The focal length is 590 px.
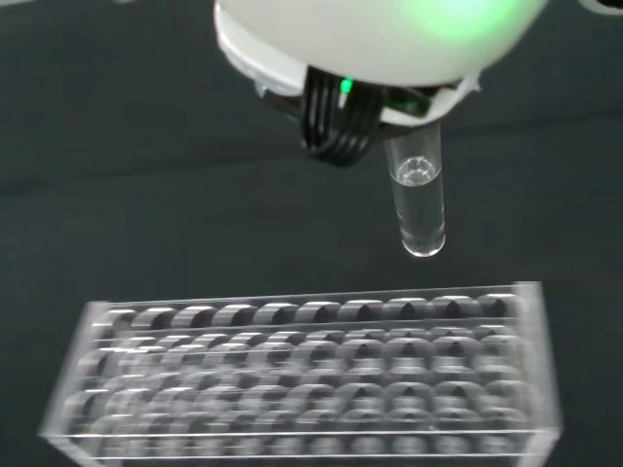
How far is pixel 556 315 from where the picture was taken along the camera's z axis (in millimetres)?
388

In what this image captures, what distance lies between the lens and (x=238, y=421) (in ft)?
1.21

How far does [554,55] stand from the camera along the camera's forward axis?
1.783ft

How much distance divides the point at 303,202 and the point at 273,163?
5.4 centimetres

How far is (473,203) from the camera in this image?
0.45 meters

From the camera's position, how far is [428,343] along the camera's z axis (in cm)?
38.4

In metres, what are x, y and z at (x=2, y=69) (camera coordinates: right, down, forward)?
(-0.341, -0.181, 0.657)

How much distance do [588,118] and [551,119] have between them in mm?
28

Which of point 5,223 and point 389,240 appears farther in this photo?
point 5,223

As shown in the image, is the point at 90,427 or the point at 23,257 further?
the point at 23,257

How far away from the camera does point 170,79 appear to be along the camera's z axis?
0.60 metres

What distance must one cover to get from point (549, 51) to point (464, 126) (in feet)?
0.41

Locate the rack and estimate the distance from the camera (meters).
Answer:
(311, 379), 0.381 meters

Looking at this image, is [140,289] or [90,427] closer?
[90,427]

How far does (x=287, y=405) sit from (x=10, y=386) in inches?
7.63

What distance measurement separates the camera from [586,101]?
1.649 ft

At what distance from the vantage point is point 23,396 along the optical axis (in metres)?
0.40

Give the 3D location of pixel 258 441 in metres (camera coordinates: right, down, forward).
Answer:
(-0.034, 0.125, 0.361)
